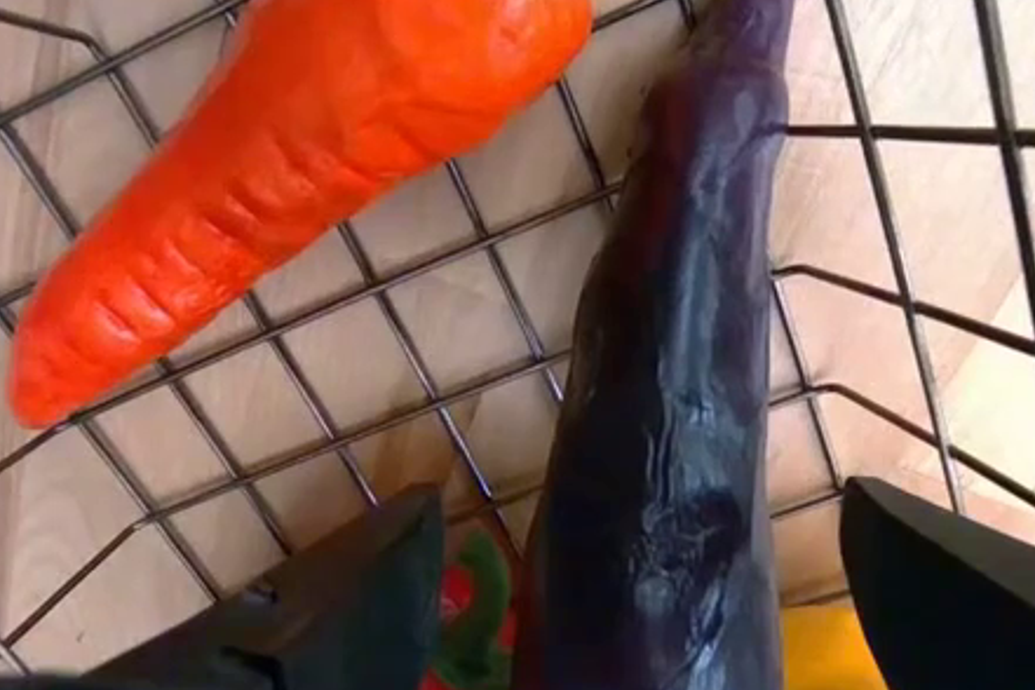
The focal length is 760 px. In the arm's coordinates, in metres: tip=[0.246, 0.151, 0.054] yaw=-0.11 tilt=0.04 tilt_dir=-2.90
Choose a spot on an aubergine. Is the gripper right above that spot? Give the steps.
Aubergine: at (670, 440)
Going straight down, the gripper lands at: (637, 514)
Error right in the picture ≈ 0.005 m
Error up in the picture ≈ 0.009 m
Picture right, in the arm's axes = (cos(yaw), sin(yaw)) = (cos(-0.11), sin(-0.11)) = (0.994, -0.110)
Picture up, in the arm's axes = (-sin(yaw), cos(yaw)) = (0.110, 0.994)
Move = error right × picture right + error up × picture up = 0.005 × (0.994, -0.110) + 0.009 × (0.110, 0.994) = (0.006, 0.008) m
New position = tip + move = (0.246, 0.151) + (0.006, 0.008) = (0.252, 0.159) m
Distance to move = √(0.006² + 0.008²) = 0.010 m
Lined up (within 0.02 m)? 0.010 < 0.02, so yes
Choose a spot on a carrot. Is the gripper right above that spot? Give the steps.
Carrot: at (303, 144)
Going straight down, the gripper lands at: (637, 514)
Error right in the picture ≈ -0.050 m
Error up in the picture ≈ 0.050 m
Picture right, in the arm's axes = (cos(yaw), sin(yaw)) = (cos(-0.11), sin(-0.11)) = (0.994, -0.110)
Picture up, in the arm's axes = (-sin(yaw), cos(yaw)) = (0.110, 0.994)
Move = error right × picture right + error up × picture up = -0.050 × (0.994, -0.110) + 0.050 × (0.110, 0.994) = (-0.044, 0.055) m
New position = tip + move = (0.246, 0.151) + (-0.044, 0.055) = (0.202, 0.206) m
Distance to move = √((-0.044)² + 0.055²) = 0.070 m
Lined up (within 0.02 m)? 0.070 ≥ 0.02, so no
